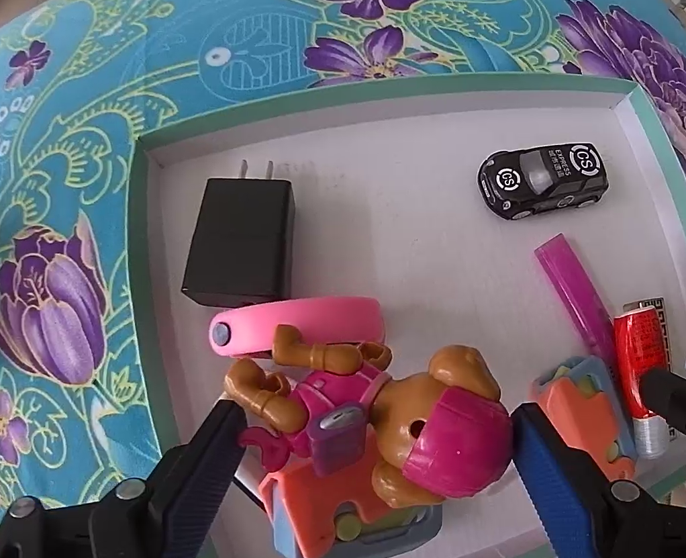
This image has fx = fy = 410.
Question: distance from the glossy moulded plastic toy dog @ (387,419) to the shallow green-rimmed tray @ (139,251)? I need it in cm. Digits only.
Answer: 12.8

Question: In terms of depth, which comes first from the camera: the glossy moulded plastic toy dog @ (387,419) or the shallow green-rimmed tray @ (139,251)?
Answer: glossy moulded plastic toy dog

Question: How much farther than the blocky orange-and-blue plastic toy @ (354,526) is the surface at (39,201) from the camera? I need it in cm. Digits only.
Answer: 6.4

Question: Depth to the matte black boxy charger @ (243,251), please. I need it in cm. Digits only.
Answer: 15.7

